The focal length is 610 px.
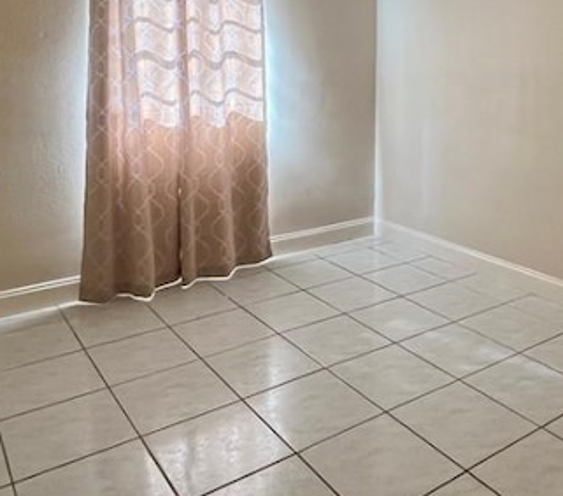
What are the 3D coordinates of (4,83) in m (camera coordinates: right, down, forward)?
(-1.40, -0.85, 3.22)

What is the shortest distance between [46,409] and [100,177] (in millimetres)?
1319

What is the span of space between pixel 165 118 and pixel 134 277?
939 mm

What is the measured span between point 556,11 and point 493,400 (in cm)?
211

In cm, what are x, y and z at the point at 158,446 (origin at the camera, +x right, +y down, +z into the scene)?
(-43, 70, 230)

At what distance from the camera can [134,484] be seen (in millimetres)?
2115

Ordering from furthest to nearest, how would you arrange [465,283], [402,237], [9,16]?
[402,237]
[465,283]
[9,16]

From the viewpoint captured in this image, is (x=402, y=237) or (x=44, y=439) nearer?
(x=44, y=439)

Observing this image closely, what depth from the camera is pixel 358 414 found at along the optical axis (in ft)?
7.98

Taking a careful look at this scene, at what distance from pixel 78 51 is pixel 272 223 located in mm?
1667

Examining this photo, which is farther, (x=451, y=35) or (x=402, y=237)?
(x=402, y=237)

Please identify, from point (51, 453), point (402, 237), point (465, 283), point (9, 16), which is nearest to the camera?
point (51, 453)

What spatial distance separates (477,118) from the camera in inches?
147

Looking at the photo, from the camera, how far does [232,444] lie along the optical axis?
2290 millimetres

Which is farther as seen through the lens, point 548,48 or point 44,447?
point 548,48

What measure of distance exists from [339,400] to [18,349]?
5.25 ft

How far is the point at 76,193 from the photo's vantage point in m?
3.52

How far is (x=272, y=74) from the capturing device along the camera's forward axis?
13.3 ft

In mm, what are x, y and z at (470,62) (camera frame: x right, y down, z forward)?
(1208, -1185, 3710)

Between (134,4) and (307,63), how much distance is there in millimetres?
1288

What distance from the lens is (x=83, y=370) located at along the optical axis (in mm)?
2883

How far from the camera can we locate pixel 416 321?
325 centimetres

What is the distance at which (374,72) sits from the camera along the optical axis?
4490 millimetres
